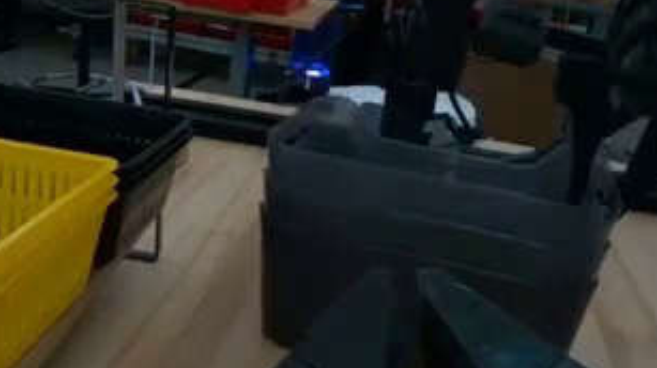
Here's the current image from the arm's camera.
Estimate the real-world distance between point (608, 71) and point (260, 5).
216.8 centimetres
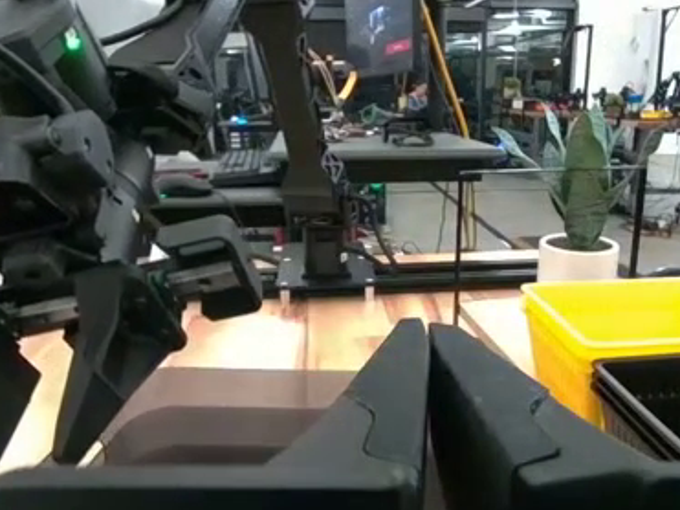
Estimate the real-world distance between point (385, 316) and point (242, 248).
42.2 centimetres
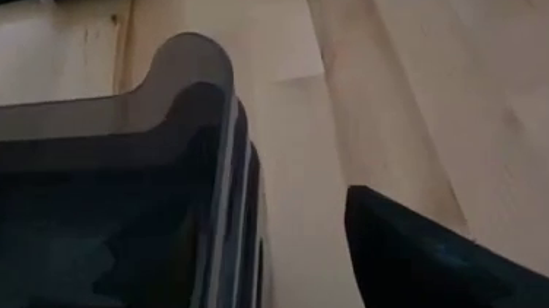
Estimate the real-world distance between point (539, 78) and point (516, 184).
7.6 centimetres
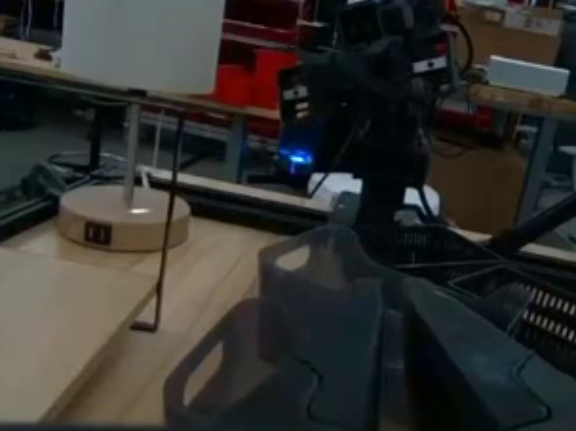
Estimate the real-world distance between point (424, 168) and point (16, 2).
413.5 centimetres
